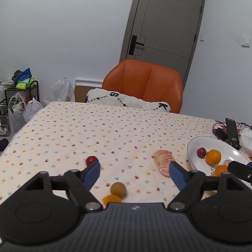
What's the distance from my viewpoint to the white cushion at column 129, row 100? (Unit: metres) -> Around 0.769 m.
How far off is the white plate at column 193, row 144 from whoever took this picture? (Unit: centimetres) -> Around 32.0 cm.
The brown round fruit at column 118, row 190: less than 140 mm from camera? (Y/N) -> N.
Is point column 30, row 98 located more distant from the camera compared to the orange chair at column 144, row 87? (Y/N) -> Y.
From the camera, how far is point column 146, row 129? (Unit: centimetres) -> Around 41.6 cm.
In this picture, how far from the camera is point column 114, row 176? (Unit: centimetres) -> Around 24.7 cm.
